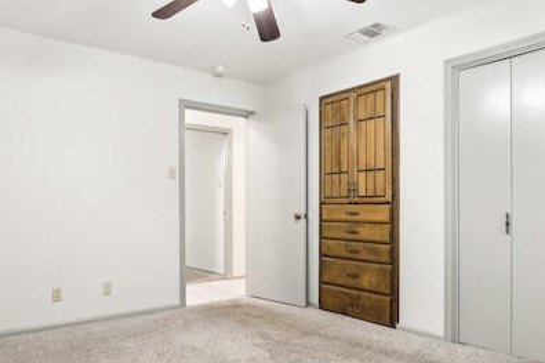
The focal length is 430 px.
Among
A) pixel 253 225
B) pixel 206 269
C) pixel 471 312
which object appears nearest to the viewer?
pixel 471 312

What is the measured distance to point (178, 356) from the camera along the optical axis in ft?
9.47

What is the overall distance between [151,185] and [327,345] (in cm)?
226

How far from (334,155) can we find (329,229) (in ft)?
2.39

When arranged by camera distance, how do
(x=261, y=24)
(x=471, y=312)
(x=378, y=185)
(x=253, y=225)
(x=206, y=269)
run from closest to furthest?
(x=261, y=24) < (x=471, y=312) < (x=378, y=185) < (x=253, y=225) < (x=206, y=269)

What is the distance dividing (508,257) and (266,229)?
97.7 inches

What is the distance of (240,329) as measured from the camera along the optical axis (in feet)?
11.7

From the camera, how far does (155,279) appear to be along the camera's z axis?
419 centimetres

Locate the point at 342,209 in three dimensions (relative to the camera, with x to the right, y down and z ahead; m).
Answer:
(0.66, 0.27, 4.13)

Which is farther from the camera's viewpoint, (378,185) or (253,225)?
(253,225)

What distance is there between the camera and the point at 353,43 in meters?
3.94

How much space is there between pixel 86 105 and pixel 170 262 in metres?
1.67

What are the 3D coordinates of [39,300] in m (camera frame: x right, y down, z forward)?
(-1.94, 0.99, 3.52)

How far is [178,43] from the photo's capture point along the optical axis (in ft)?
12.7

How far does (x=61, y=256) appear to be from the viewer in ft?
12.0

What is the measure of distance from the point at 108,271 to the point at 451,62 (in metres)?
3.37

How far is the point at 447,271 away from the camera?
10.9 ft

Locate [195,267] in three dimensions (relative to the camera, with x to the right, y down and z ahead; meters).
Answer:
(-1.25, 1.39, 6.94)

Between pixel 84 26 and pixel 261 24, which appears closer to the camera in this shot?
pixel 261 24

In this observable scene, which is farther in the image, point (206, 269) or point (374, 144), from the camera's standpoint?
point (206, 269)

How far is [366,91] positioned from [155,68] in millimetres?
2062

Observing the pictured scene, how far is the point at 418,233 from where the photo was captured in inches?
139

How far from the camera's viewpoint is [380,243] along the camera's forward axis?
148 inches
